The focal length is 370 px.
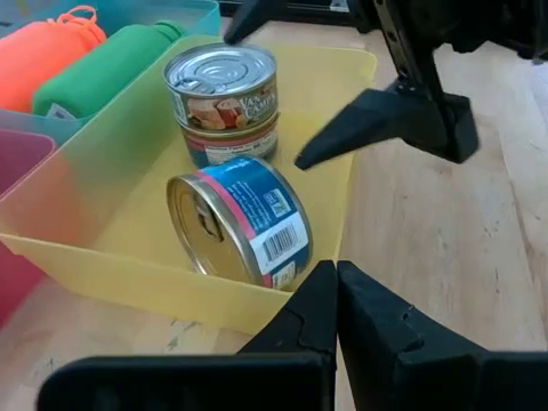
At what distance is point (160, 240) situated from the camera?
0.870ft

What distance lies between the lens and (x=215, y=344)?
211mm

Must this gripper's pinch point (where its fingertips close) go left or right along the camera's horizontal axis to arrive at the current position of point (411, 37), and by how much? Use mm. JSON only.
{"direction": "right", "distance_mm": 51}

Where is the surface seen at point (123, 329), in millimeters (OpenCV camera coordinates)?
(-88, 73, 222)

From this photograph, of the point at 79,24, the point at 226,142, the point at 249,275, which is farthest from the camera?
the point at 79,24

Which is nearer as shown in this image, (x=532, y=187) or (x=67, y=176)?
(x=67, y=176)

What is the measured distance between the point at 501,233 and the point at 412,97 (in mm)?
134

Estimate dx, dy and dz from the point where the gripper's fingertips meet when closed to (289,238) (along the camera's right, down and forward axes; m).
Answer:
(-0.010, -0.004, 0.072)

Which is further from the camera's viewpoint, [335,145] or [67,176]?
[67,176]

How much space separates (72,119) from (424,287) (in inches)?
10.36

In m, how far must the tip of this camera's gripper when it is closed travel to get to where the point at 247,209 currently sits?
0.075

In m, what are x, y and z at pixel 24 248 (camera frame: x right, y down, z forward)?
(-0.128, 0.022, 0.198)

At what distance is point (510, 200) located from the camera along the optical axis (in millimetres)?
274

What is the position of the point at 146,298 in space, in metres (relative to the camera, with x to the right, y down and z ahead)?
(-0.072, 0.053, 0.214)

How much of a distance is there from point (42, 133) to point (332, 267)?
25.7 cm

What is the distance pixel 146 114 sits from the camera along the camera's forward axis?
30.5cm

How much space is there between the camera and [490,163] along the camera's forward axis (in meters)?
0.304

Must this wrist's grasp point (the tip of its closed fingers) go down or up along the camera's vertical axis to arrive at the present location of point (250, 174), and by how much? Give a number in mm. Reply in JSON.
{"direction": "up", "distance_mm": 36}

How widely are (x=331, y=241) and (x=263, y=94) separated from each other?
0.116 metres

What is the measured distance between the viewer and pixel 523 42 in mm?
143

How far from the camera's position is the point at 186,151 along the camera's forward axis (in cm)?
33.4

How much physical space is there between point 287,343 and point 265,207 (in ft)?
0.391

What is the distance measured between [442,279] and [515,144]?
0.583 feet

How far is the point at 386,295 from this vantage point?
0.079 m

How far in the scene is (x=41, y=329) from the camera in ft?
0.741

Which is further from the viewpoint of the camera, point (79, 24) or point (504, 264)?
point (79, 24)

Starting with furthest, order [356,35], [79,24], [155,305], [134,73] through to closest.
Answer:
[356,35] → [79,24] → [134,73] → [155,305]
